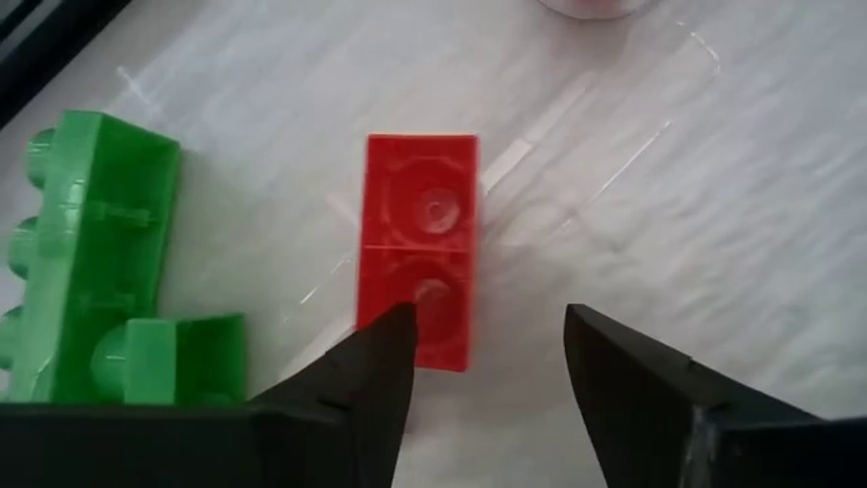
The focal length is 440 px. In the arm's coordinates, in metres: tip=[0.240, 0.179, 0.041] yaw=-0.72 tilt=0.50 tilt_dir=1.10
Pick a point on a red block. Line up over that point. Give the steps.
Red block: at (421, 251)
Spot straight below the gripper: (483, 320)
Error right in the picture ≈ -0.013 m
Error up in the picture ≈ 0.018 m
Picture right, in the arm's axes = (cos(yaw), sin(yaw)) = (cos(-0.72), sin(-0.72)) = (0.752, -0.659)
Picture up, in the arm's axes = (-sin(yaw), cos(yaw)) = (0.659, 0.752)
Move = error right · picture right + error up · picture up = -0.013 · (0.752, -0.659) + 0.018 · (0.659, 0.752) = (0.002, 0.022) m
Goal = tip + move = (0.240, 0.179) + (0.002, 0.022) = (0.242, 0.201) m
Distance to move = √(0.002² + 0.022²) = 0.022 m
Lined up before moving (within 0.02 m)? 0.022 ≥ 0.02, so no
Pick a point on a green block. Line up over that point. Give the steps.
Green block: at (94, 258)
Spot straight below the gripper: (483, 320)
Error right in the picture ≈ -0.129 m
Error up in the picture ≈ 0.021 m
Picture right, in the arm's axes = (cos(yaw), sin(yaw)) = (cos(-0.72), sin(-0.72)) = (0.752, -0.659)
Picture up, in the arm's axes = (-sin(yaw), cos(yaw)) = (0.659, 0.752)
Move = error right · picture right + error up · picture up = -0.129 · (0.752, -0.659) + 0.021 · (0.659, 0.752) = (-0.083, 0.101) m
Goal = tip + move = (0.240, 0.179) + (-0.083, 0.101) = (0.157, 0.280) m
Distance to move = √((-0.083)² + 0.101²) = 0.131 m
Lined up before moving (within 0.02 m)? 0.131 ≥ 0.02, so no
